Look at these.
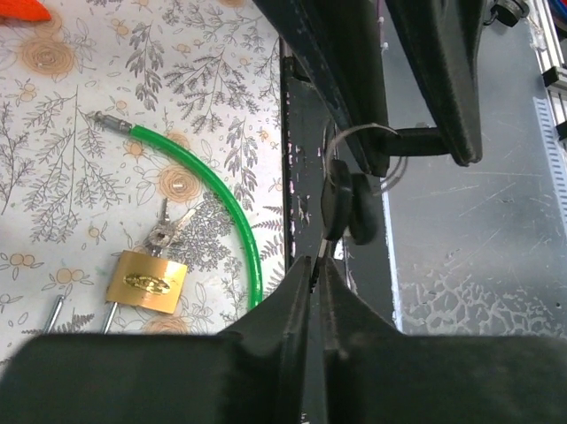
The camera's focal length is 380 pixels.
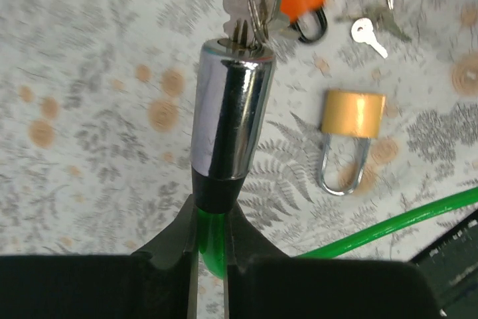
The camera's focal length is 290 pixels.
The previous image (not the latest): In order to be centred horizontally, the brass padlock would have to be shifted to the right.
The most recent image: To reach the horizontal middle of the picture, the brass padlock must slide left.
